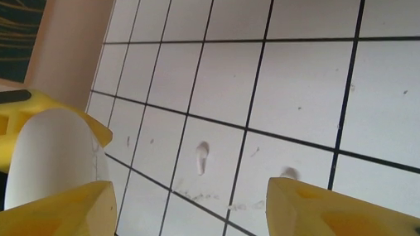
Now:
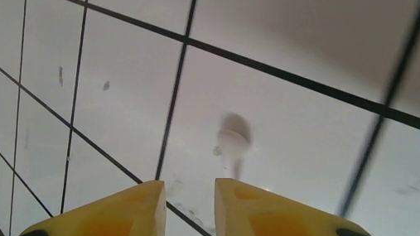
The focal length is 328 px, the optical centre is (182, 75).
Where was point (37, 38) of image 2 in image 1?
[117, 124]
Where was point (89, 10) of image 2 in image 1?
[147, 106]
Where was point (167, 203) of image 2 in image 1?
[176, 192]
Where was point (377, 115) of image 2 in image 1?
[244, 130]
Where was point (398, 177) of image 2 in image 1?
[250, 151]
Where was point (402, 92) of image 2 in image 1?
[250, 121]
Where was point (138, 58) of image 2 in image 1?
[168, 125]
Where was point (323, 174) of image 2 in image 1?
[231, 157]
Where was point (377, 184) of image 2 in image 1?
[245, 155]
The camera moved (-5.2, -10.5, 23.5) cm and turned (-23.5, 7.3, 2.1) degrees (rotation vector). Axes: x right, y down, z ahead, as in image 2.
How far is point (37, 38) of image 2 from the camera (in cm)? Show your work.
Same point in image 1: (117, 124)
Lens distortion: small
With the camera's turn undone = (117, 124) rotated by (23.5, -7.3, -2.1) degrees = (69, -10)
Disparity in y = -10 - 38 = -48 px
Pixels from centre = -10 - 75 = -85 px
Depth = (focal length * move down - pixels from centre * move ahead) / disparity = (328 * (-10.5) - (-85) * 23.5) / (-48) = (-3444 - (-1997.5)) / (-48) = -1446.5 / (-48) = 30.1 cm
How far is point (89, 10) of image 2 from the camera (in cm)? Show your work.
Same point in image 1: (147, 106)
Lens distortion: small
With the camera's turn undone = (147, 106) rotated by (23.5, -7.3, -2.1) degrees = (99, -31)
Disparity in y = -31 - 10 = -41 px
Pixels from centre = -31 - 75 = -106 px
Depth = (focal length * move down - pixels from centre * move ahead) / disparity = (328 * (-10.5) - (-106) * 23.5) / (-41) = (-3444 - (-2491)) / (-41) = -953 / (-41) = 23.2 cm
